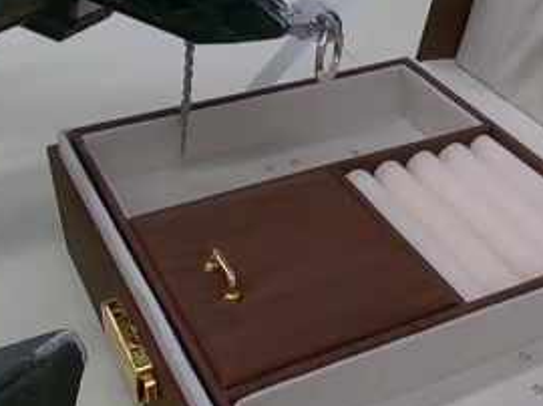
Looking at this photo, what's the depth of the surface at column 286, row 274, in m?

0.239

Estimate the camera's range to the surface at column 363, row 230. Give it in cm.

26.0

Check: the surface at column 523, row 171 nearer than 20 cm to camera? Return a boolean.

False

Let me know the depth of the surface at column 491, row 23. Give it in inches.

13.8

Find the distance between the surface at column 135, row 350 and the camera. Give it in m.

0.225

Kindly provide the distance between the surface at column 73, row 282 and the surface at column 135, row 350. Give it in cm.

9.8

